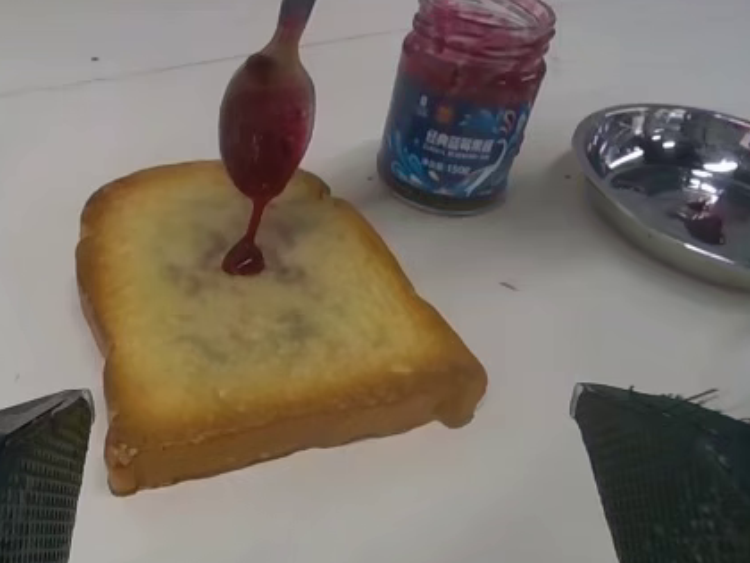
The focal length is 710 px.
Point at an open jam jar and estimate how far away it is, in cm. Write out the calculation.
Location: (468, 93)
Edge pixels: (397, 73), (529, 117)
Span in the image = √((529 - 397)² + (117 - 73)²) = 139 px
True span ≈ 5.7 cm
Distance = focal length · true span / span in the image = 710 · 5.7 / 139 = 29.1 cm
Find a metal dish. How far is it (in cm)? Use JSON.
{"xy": [715, 192], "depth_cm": 33.9}
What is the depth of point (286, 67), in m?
0.199
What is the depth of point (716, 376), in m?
0.251
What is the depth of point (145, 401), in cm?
18.8
